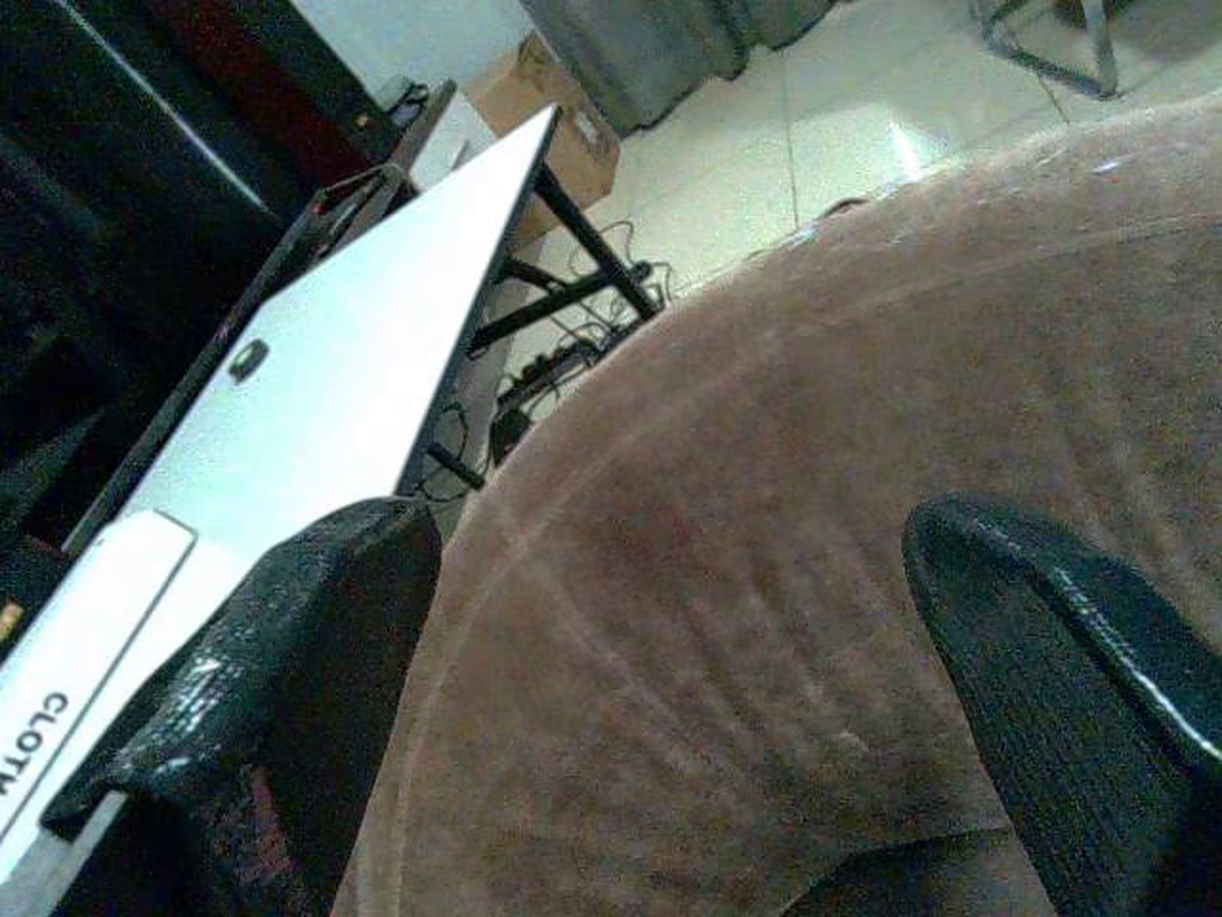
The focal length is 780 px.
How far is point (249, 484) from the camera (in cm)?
83.0
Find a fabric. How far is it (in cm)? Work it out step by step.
Position in the image: (680, 705)
Edge pixels: (697, 291), (906, 843)
Size in pixels = √((906 - 697)² + (843 - 291)²) = 590 px
True size ≈ 37.9 cm
Distance = focal length × true size / size in pixels = 780 × 37.9 / 590 = 50.1 cm
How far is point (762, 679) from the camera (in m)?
0.454
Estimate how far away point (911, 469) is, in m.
0.388
